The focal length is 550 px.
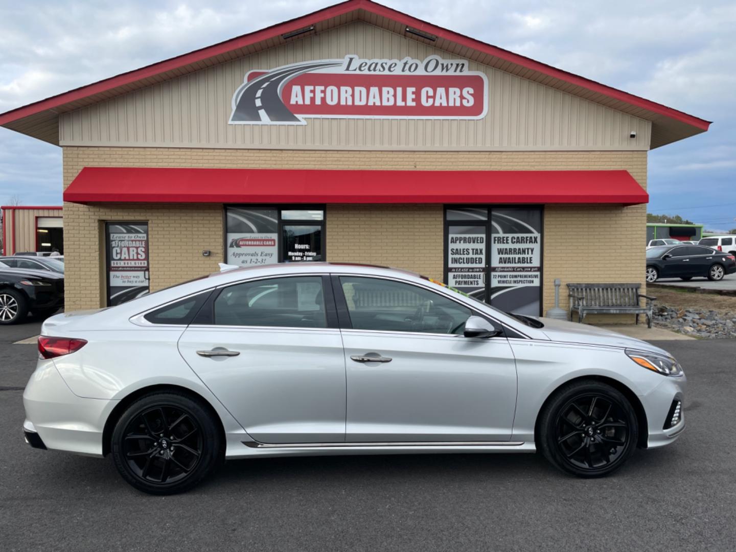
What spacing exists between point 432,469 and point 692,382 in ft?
14.2

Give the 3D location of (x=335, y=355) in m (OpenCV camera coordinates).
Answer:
(-0.22, 0.54, 3.74)

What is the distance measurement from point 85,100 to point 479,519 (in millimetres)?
10299

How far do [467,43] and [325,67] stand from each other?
2.77 metres

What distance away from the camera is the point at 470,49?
10.6m

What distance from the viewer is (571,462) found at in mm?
3904

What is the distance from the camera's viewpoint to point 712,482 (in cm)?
388

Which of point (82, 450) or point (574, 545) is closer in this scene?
point (574, 545)

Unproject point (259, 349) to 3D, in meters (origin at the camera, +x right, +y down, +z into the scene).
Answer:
(-0.74, 0.50, 3.73)

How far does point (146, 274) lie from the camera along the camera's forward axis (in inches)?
430

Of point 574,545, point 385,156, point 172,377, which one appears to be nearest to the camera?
point 574,545

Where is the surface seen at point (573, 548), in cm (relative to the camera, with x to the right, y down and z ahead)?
(114, 150, 304)

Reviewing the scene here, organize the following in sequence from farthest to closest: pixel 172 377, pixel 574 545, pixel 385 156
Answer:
pixel 385 156, pixel 172 377, pixel 574 545

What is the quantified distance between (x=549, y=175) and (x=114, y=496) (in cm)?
955

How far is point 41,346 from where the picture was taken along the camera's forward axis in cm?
372

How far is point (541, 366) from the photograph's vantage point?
3.84m

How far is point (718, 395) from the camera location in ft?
20.1

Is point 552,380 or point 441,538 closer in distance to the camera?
point 441,538

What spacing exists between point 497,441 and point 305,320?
160 cm

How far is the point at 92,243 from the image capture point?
35.0 feet

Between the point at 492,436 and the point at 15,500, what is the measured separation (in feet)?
10.6

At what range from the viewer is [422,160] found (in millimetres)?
10938

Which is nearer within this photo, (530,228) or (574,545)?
(574,545)
